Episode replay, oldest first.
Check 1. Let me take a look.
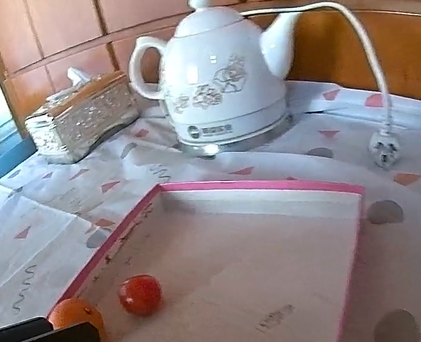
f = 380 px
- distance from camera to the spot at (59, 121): 56.6 cm.
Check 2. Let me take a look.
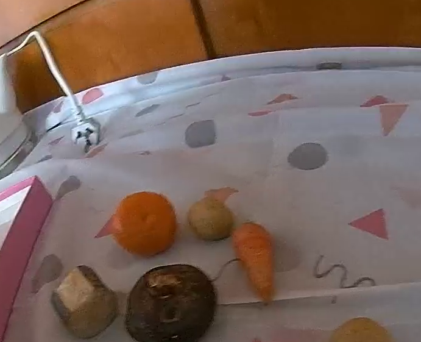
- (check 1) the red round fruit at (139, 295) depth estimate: 23.4 cm.
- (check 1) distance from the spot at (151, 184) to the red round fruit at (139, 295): 19.5 cm.
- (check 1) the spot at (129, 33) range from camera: 74.3 cm.
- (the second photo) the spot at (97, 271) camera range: 23.6 cm.
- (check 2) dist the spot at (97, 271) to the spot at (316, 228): 14.4 cm.
